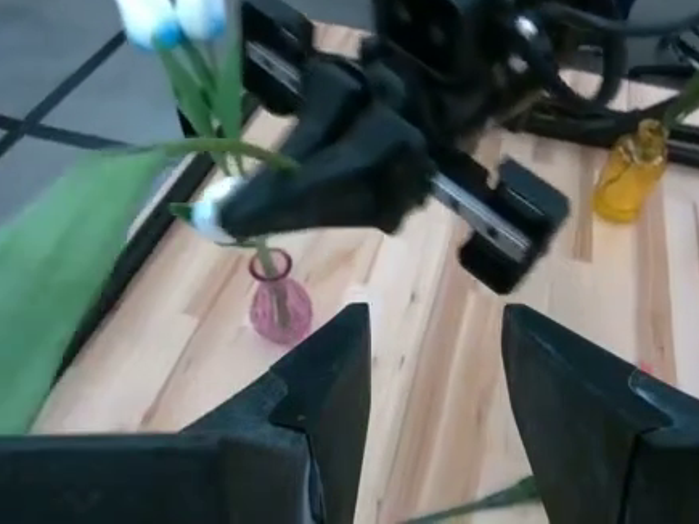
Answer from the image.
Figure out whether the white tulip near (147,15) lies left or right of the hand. left
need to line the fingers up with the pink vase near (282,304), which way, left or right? left
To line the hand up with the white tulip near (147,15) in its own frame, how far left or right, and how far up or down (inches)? left: 6.3 in, up: 3.0 in
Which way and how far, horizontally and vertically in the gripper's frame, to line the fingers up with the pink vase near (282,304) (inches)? left: 4.4 in, down: 6.5 in
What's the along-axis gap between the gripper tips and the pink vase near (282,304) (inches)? about 13.2 in
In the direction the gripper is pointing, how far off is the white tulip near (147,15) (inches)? about 9.8 in
